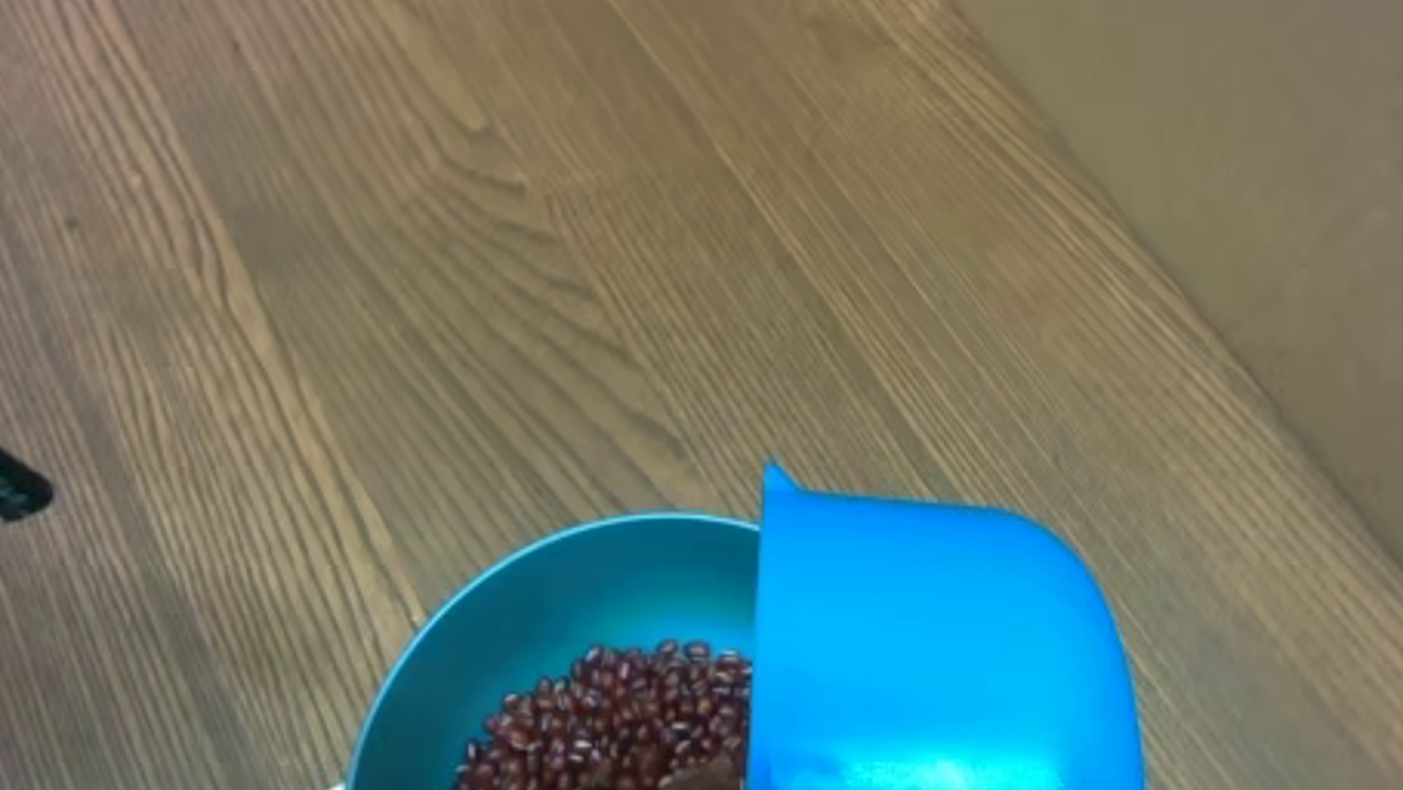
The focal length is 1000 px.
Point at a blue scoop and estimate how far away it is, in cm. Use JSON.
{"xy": [945, 723], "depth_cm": 9.9}
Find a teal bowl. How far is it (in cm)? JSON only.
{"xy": [636, 578], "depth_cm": 31.3}
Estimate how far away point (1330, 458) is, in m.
0.452
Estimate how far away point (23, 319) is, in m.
0.390
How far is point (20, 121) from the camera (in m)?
0.422
